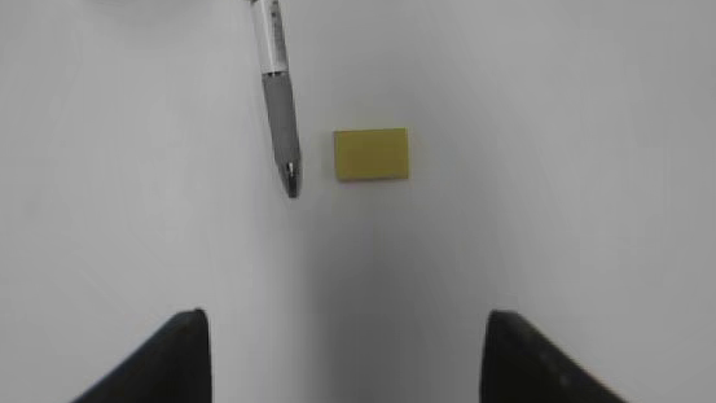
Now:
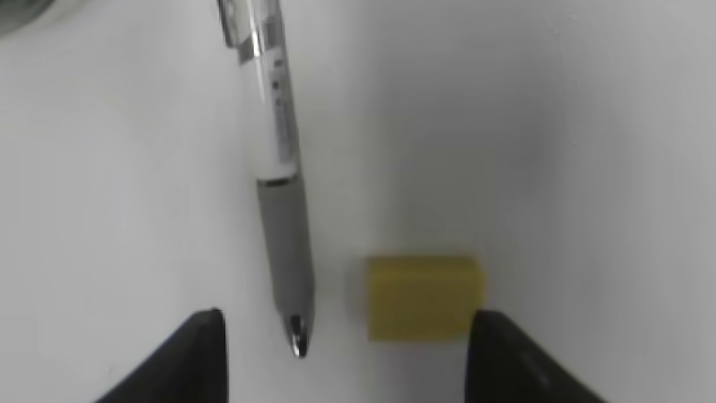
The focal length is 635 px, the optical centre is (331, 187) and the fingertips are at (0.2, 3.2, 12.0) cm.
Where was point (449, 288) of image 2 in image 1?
[390, 142]
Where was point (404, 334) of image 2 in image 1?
[363, 174]
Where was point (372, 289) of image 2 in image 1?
[340, 149]
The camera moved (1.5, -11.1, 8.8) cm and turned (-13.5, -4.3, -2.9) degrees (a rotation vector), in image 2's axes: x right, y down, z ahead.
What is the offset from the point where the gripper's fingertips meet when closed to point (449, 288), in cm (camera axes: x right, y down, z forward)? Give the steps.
In image 1: (390, 142)
Lens distortion: small
Corrected for the turn = (390, 142) rotated by (13.5, 4.3, 2.9) degrees = (449, -11)
Parallax in y = -11 - 288 = -299 px
Pixels from centre = -11 - 187 = -198 px
Depth = (focal length * move down - pixels from centre * move ahead) / parallax = (635 * (-11.1) - (-198) * 8.8) / (-299) = (-7048.5 - (-1742.4)) / (-299) = -5306.1 / (-299) = 17.7 cm
Right of the camera = (x - centre x) * depth / focal length = (449 - 331) * 17.7 / 635 = 3.3 cm
Down from the camera = (y - centre y) * depth / focal length = (288 - 187) * 17.7 / 635 = 2.8 cm
Offset = (right, down, depth) - fingertips = (3.3, 2.8, 17.7) - (0.2, 3.2, 12.0) = (3.1, -0.4, 5.7) cm
Between the fingers? no
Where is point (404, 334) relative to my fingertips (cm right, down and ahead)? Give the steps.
In image 1: (363, 174)
Lens distortion: small
Corrected for the turn = (363, 174) rotated by (13.5, 4.3, 2.9) degrees = (418, 23)
Parallax in y = 23 - 334 = -311 px
Pixels from centre = 23 - 187 = -164 px
Depth = (focal length * move down - pixels from centre * move ahead) / parallax = (635 * (-11.1) - (-164) * 8.8) / (-311) = (-7048.5 - (-1443.2)) / (-311) = -5605.3 / (-311) = 18.0 cm
Right of the camera = (x - centre x) * depth / focal length = (404 - 331) * 18.0 / 635 = 2.1 cm
Down from the camera = (y - centre y) * depth / focal length = (334 - 187) * 18.0 / 635 = 4.2 cm
Offset = (right, down, depth) - fingertips = (2.1, 4.2, 18.0) - (0.2, 3.2, 12.0) = (1.9, 1.0, 6.0) cm
Between the fingers? no
